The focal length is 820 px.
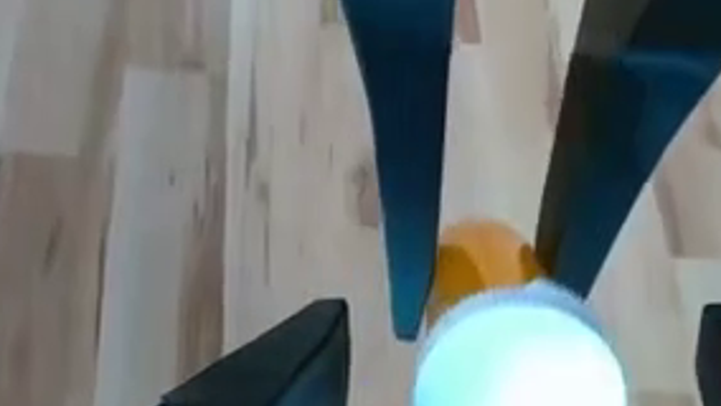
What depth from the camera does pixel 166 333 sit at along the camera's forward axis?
1.068ft

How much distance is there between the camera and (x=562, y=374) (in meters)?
0.105

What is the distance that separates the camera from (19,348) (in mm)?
309

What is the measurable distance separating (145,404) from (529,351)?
0.773 feet

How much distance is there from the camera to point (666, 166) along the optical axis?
441 mm

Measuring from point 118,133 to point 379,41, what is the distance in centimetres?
25.7

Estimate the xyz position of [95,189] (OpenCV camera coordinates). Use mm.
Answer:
(-105, -6, 346)

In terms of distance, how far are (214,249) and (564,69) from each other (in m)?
0.226

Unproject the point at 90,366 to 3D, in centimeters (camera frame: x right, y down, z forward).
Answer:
(-9.7, 5.9, 31.3)

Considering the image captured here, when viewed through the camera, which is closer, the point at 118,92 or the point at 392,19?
the point at 392,19

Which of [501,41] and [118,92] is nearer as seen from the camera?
[118,92]

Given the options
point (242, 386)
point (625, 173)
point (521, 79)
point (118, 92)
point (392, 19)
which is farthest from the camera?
point (521, 79)

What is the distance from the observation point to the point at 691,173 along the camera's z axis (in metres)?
0.442

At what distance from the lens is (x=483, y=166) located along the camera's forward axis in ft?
1.330

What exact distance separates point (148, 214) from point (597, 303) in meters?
0.207

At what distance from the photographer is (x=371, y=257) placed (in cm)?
36.4

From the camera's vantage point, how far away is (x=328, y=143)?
0.388 meters

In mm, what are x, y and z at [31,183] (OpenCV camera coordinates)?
(-127, -8, 340)

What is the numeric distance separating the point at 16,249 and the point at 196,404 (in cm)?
27.4

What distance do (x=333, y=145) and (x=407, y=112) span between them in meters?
0.259

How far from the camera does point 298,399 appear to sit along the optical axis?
0.269ft

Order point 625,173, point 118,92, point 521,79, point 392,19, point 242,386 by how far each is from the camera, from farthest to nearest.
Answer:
point 521,79 > point 118,92 > point 625,173 > point 392,19 > point 242,386

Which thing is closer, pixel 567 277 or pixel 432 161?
pixel 432 161
